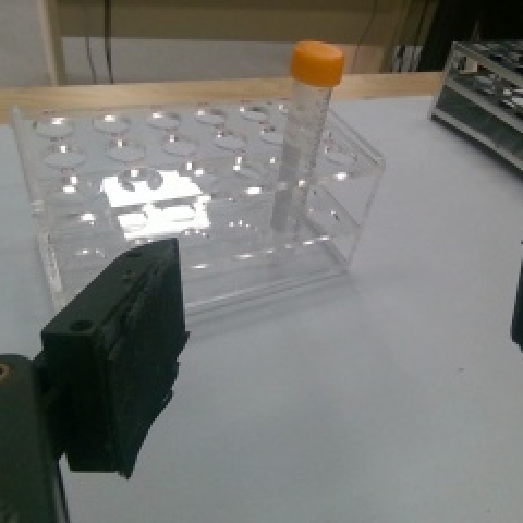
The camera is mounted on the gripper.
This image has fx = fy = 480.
Question: What gripper opening do I need for the cap seen at 319,59?
Answer: 1.9 cm

Question: The cap seen at 319,59 is how far from the camera?
Answer: 18.0 cm

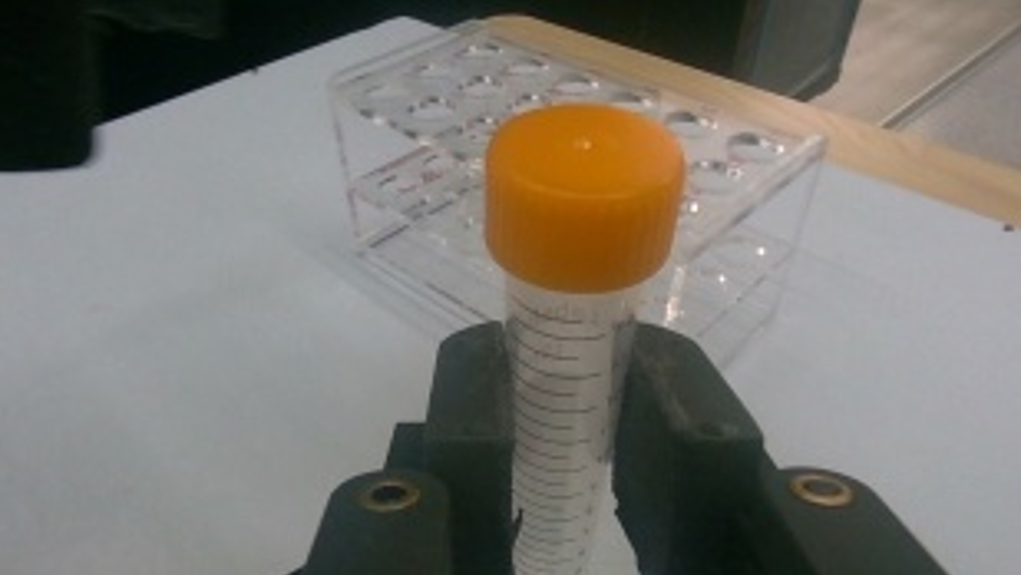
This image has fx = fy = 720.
Question: What gripper opening do I need for the orange cap seen at 583,156?
Answer: 1.7 cm

Question: The orange cap seen at 583,156 is how far from the camera?
Answer: 6.4 cm

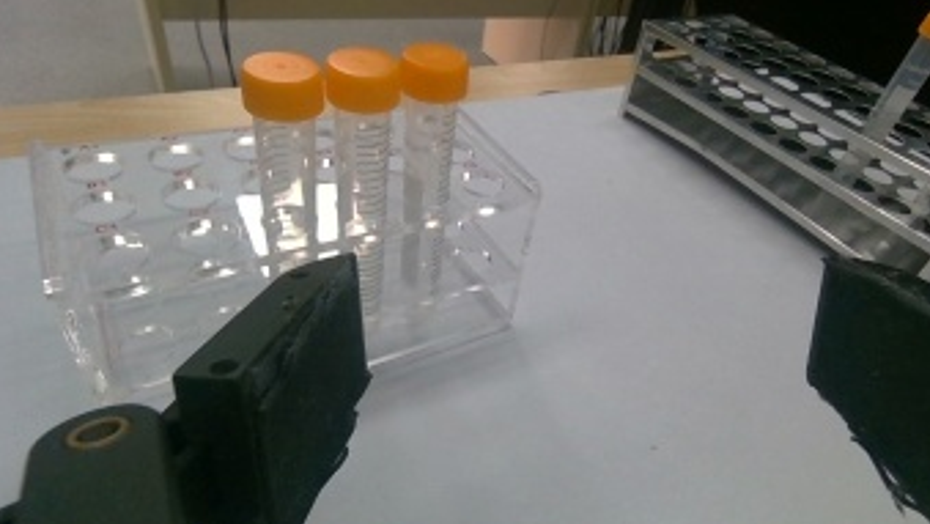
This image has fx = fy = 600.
Question: The grey metal grid rack seen at 780,91 is how far from the camera?
Answer: 35.7 cm

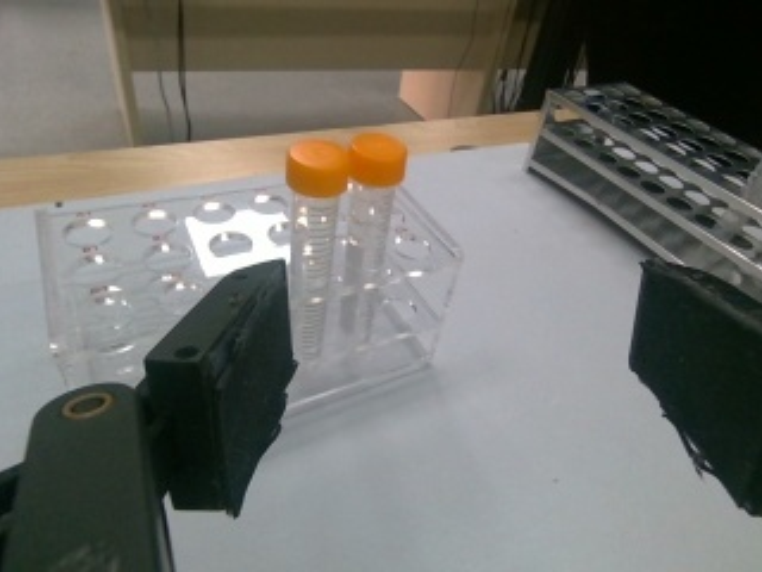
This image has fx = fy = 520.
Question: The cap seen at 315,158 is how far from the camera?
Answer: 16.8 cm

